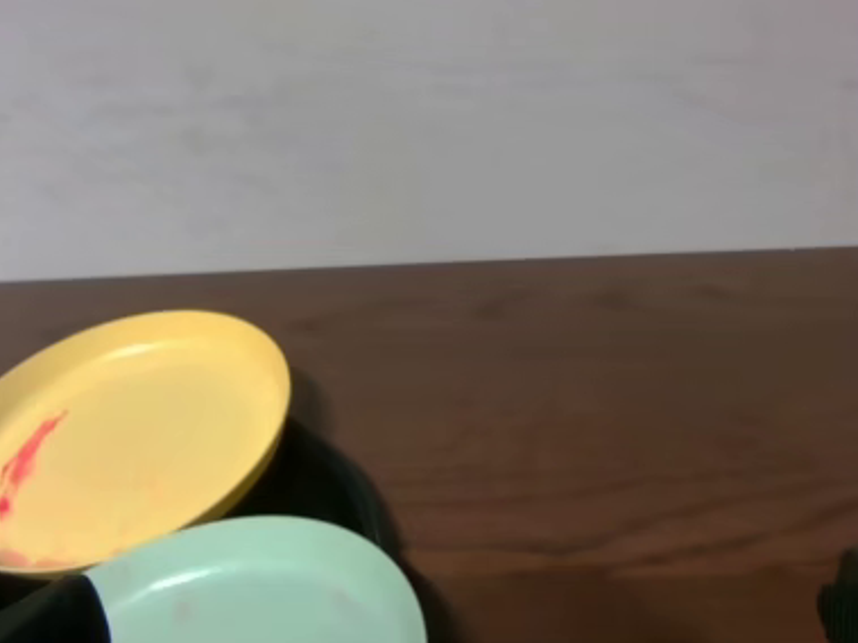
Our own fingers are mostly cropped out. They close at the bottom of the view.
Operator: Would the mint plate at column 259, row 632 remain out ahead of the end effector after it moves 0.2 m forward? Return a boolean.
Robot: False
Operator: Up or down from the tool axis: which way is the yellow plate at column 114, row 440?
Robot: Down
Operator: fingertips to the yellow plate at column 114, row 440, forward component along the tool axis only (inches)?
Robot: Approx. 10.6 in
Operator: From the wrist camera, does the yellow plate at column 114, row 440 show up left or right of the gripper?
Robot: Left
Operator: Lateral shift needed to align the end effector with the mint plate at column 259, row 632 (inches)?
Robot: Left 2.9 in
